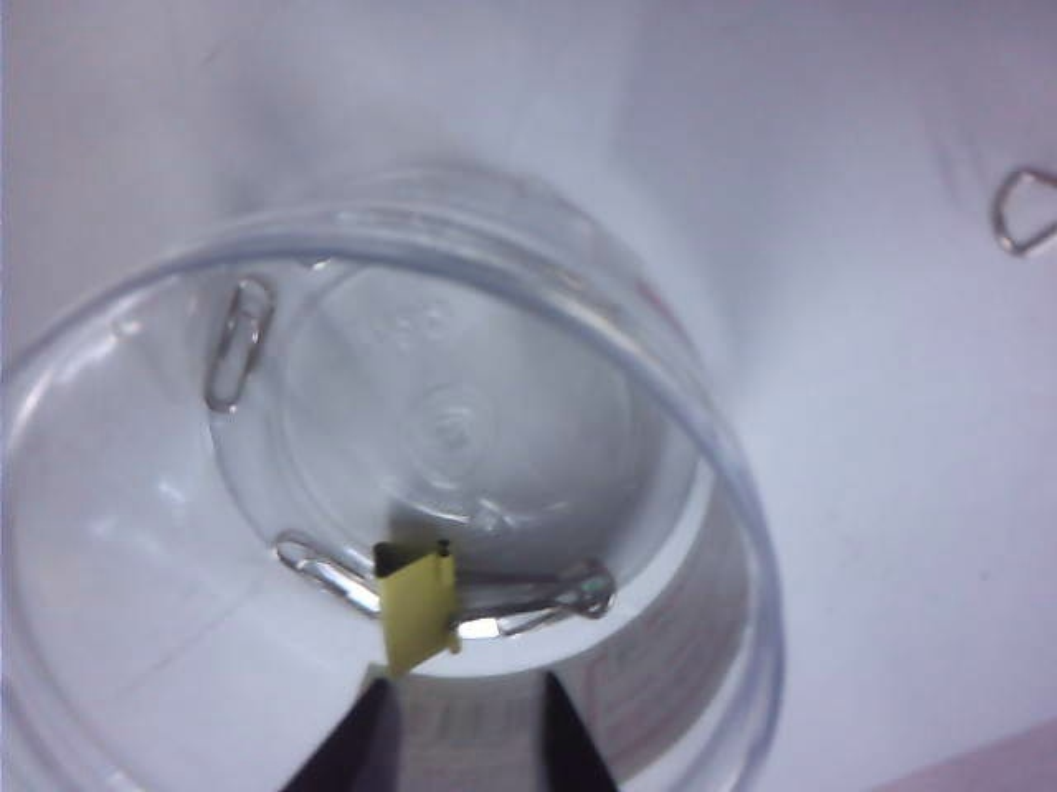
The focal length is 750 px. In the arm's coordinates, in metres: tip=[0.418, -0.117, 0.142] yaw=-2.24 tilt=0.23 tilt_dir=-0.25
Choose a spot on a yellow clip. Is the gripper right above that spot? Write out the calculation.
Yellow clip: at (417, 603)
Spot straight below the gripper: (523, 511)
Gap right in the image ≈ -0.018 m
Gap up in the image ≈ -0.014 m
Image right, in the arm's axes = (cos(yaw), sin(yaw)) = (cos(-2.24), sin(-2.24)) = (-0.620, -0.784)
Image up, in the arm's axes = (-sin(yaw), cos(yaw)) = (0.784, -0.620)
Move = gap right × image right + gap up × image up = -0.018 × (-0.620, -0.784) + (-0.014) × (0.784, -0.620) = (0.000, 0.023) m
New position = tip + move = (0.418, -0.117) + (0.000, 0.023) = (0.418, -0.094) m
Length of the move = √(0.000² + 0.023²) = 0.023 m
Lined up (within 0.02 m)? 0.023 ≥ 0.02, so no
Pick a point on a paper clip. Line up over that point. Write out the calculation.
Paper clip: at (236, 345)
Spot straight below the gripper: (523, 511)
Gap right in the image ≈ -0.053 m
Gap up in the image ≈ 0.032 m
Image right, in the arm's axes = (cos(yaw), sin(yaw)) = (cos(-2.24), sin(-2.24)) = (-0.620, -0.784)
Image up, in the arm's axes = (-sin(yaw), cos(yaw)) = (0.784, -0.620)
Move = gap right × image right + gap up × image up = -0.053 × (-0.620, -0.784) + 0.032 × (0.784, -0.620) = (0.058, 0.022) m
New position = tip + move = (0.418, -0.117) + (0.058, 0.022) = (0.476, -0.095) m
Length of the move = √(0.058² + 0.022²) = 0.062 m
Already lined up (within 0.02 m)? 0.062 ≥ 0.02, so no
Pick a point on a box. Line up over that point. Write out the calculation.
Box: at (694, 429)
Spot straight below the gripper: (523, 511)
Gap right in the image ≈ 0.032 m
Gap up in the image ≈ 0.019 m
Image right, in the arm's axes = (cos(yaw), sin(yaw)) = (cos(-2.24), sin(-2.24)) = (-0.620, -0.784)
Image up, in the arm's axes = (-sin(yaw), cos(yaw)) = (0.784, -0.620)
Move = gap right × image right + gap up × image up = 0.032 × (-0.620, -0.784) + 0.019 × (0.784, -0.620) = (-0.005, -0.037) m
New position = tip + move = (0.418, -0.117) + (-0.005, -0.037) = (0.413, -0.154) m
Length of the move = √((-0.005)² + (-0.037)²) = 0.037 m
Already lined up (within 0.02 m)? 0.037 ≥ 0.02, so no
